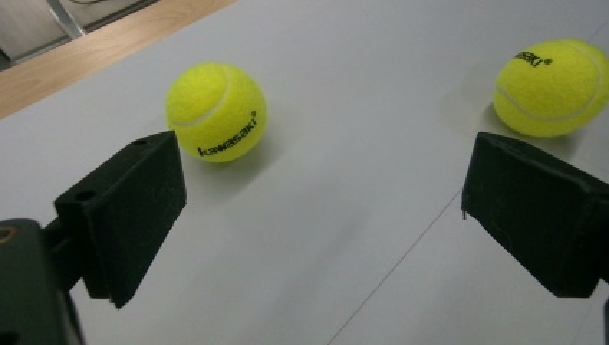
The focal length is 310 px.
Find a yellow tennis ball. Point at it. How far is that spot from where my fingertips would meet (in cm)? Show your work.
Where the fingertips would meet: pixel (317, 158), depth ≈ 10.8 cm
Yellow tennis ball: pixel (214, 102), depth ≈ 18.1 cm
Forward = object depth − fingertip depth = 18.1 − 10.8 = 7.3 cm
Right of the fingertips ≈ -5.7 cm
Down from the fingertips ≈ -3.6 cm
Straight-line distance = √(forward² + right² + down²) = √(7.3² + (-5.7)² + (-3.6)²) = 9.9 cm
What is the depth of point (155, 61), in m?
0.291
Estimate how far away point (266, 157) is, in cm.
23.3
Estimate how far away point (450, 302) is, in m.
0.179
